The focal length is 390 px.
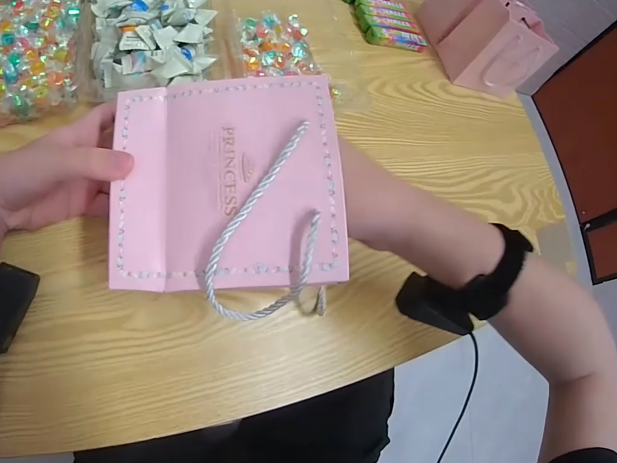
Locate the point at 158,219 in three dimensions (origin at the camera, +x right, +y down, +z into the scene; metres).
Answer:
(-0.092, -0.008, 0.225)

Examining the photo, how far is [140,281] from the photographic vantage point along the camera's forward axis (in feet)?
0.703

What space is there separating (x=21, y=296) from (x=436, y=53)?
1.954 ft

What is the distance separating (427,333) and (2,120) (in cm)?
45.4

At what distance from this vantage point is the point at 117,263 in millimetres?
211

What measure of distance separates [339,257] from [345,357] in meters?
0.152

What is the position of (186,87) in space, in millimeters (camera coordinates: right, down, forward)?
(-78, -99, 240)

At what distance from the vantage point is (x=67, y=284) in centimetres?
25.4

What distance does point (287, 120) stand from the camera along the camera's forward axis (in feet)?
0.765

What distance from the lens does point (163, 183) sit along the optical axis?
0.230 meters

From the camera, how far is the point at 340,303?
34.7 centimetres

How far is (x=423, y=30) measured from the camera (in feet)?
1.719

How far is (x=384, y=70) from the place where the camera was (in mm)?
469

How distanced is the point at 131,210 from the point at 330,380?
0.220m

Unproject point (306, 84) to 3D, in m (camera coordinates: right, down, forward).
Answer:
(0.002, -0.096, 0.242)

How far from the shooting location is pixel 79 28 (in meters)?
0.268

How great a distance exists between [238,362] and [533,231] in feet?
1.465
